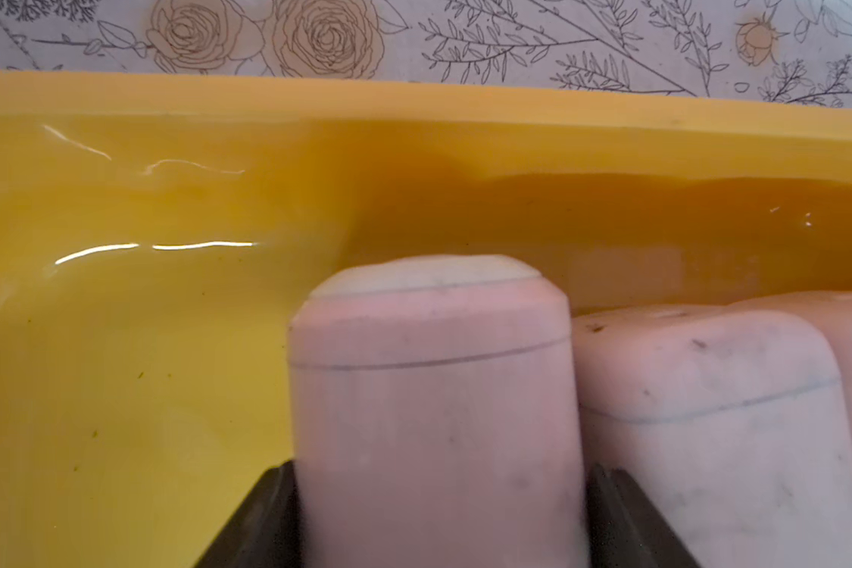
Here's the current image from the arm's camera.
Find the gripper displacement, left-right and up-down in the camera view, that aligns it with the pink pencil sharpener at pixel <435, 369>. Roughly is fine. Move the gripper 0.00 m to the left and 0.03 m up.
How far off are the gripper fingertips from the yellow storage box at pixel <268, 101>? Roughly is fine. roughly 0.08 m
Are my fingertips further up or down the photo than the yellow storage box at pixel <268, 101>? The fingertips are further down in the photo.
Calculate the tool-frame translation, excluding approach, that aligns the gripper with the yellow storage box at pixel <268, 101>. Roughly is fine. The sideways and vertical offset from the gripper's axis to the yellow storage box at pixel <268, 101> is 0.03 m to the left and 0.06 m up.
